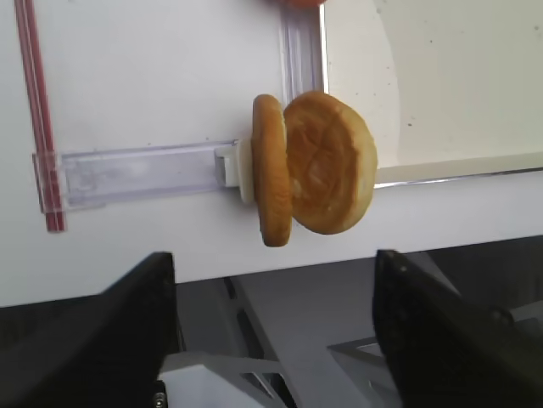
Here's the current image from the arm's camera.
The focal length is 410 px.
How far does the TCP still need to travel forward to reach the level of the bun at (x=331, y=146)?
Close to 129 mm.
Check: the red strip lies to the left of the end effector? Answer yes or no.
Yes
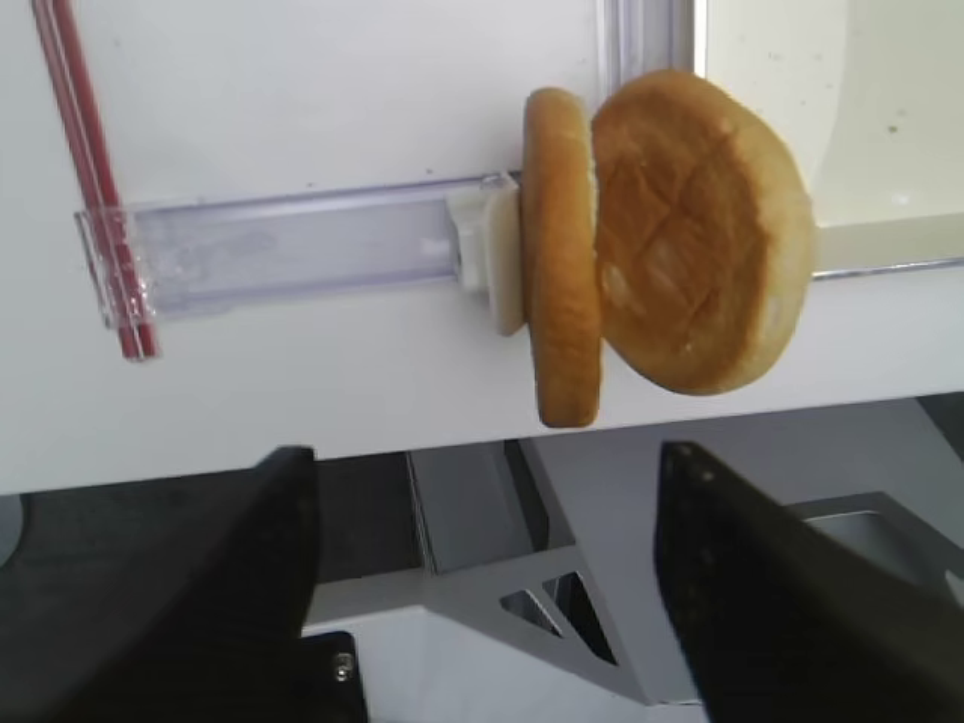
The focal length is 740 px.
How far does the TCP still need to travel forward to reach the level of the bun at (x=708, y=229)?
Close to 77 mm.
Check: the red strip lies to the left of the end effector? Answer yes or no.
Yes
